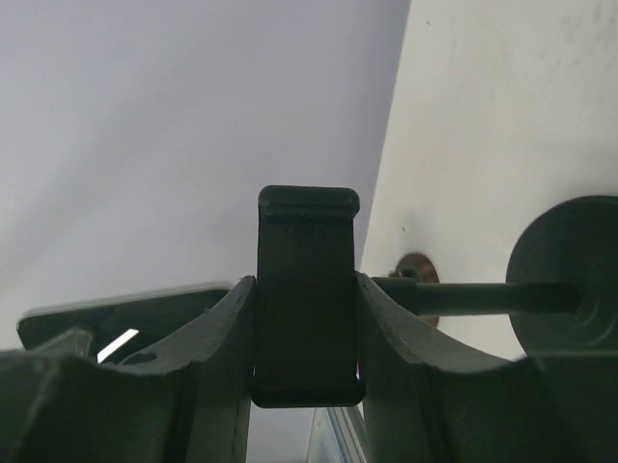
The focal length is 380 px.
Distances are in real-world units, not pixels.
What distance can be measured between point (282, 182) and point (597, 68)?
1.326 feet

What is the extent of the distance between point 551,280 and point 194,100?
17.84 inches

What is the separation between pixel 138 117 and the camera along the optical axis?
0.488 meters

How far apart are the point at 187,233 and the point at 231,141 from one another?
0.496 feet

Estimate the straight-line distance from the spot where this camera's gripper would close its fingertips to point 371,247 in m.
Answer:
0.379

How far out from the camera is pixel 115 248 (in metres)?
0.542

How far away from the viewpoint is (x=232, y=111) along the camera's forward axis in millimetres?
511

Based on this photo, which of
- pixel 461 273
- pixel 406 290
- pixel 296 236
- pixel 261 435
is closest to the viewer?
pixel 296 236

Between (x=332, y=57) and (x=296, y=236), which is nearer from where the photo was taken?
(x=296, y=236)

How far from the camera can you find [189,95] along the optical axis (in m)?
0.492

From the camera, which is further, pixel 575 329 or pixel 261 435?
pixel 261 435

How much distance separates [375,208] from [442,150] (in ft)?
0.527

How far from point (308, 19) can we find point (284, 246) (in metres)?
0.458

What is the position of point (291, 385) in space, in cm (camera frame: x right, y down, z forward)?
(-0.6, 4.8, 12.0)

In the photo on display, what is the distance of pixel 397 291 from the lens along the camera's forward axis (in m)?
0.168

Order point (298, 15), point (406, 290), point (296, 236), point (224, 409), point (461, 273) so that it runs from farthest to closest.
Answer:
1. point (298, 15)
2. point (461, 273)
3. point (406, 290)
4. point (296, 236)
5. point (224, 409)

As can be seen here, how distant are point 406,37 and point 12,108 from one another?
0.483 meters

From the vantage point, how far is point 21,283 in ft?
1.739

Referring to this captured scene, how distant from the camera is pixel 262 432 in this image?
73.8 centimetres

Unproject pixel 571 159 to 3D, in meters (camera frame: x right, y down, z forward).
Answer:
(0.160, -0.047, 0.229)

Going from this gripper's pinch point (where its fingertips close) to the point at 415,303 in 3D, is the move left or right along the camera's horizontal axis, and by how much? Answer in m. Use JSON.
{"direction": "right", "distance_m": 0.049}

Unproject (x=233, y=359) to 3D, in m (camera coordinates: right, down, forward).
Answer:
(-0.018, 0.029, 0.087)

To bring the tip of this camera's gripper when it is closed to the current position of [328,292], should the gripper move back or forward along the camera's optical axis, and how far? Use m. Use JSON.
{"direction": "back", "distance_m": 0.018}

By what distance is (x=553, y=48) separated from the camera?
0.803ft

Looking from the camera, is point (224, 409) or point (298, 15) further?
point (298, 15)

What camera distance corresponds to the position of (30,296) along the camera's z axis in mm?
539

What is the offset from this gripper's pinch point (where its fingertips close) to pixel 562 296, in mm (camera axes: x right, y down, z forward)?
(134, 14, 47)
